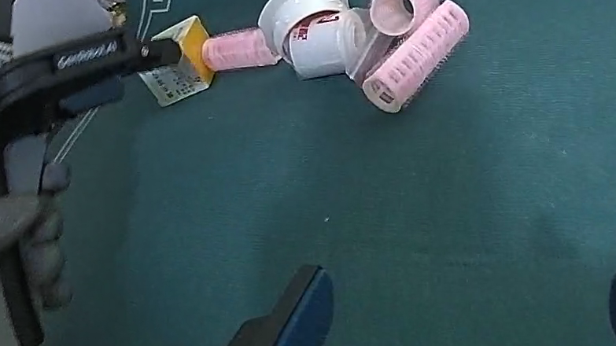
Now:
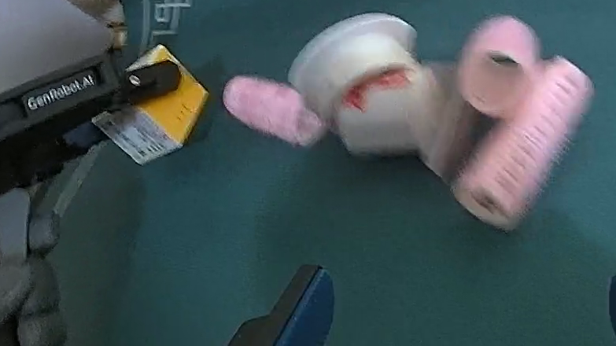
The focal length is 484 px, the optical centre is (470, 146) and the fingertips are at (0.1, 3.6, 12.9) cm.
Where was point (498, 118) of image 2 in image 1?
[396, 38]
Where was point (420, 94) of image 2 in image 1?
[347, 28]
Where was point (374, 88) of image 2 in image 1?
[315, 24]
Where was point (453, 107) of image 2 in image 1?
[370, 36]
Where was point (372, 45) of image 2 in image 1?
out of view
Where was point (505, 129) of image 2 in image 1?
[400, 45]
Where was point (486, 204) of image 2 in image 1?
[383, 95]
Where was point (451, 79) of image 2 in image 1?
[368, 16]
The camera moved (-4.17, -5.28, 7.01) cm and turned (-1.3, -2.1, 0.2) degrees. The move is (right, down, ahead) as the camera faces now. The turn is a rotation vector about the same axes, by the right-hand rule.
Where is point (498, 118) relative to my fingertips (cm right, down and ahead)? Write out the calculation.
Match in image 1: (396, 38)
Lens distortion: small
With the camera's turn undone = (396, 38) rotated by (1.3, 2.1, -0.2) degrees = (413, 27)
Shift in y = 27 - 118 = -91 px
Pixels from centre = 27 - 146 = -119 px
Depth = (focal length * move down - pixels from centre * move ahead) / shift = (484 * (-5.28) - (-119) * 7.01) / (-91) = (-2555.52 - (-834.19)) / (-91) = -1721.33 / (-91) = 18.9 cm
Right of the camera = (x - centre x) * depth / focal length = (498 - 470) * 18.9 / 484 = 1.1 cm
Down from the camera = (y - centre y) * depth / focal length = (118 - 146) * 18.9 / 484 = -1.1 cm
Offset = (right, down, depth) - fingertips = (1.1, -1.1, 18.9) - (0.1, 3.6, 12.9) = (1.0, -4.7, 6.0) cm
Would the fingertips close on that exact spot? no
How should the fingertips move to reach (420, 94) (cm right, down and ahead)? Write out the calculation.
Match in image 1: (347, 28)
Lens distortion: too large to triangulate
Estimated depth ~ 19.4 cm
Right of the camera = (x - centre x) * depth / focal length = (420 - 470) * 19.4 / 484 = -2.0 cm
Down from the camera = (y - centre y) * depth / focal length = (94 - 146) * 19.4 / 484 = -2.1 cm
Offset = (right, down, depth) - fingertips = (-2.0, -2.1, 19.4) - (0.1, 3.6, 12.9) = (-2.1, -5.7, 6.5) cm
Would the fingertips close on that exact spot? no
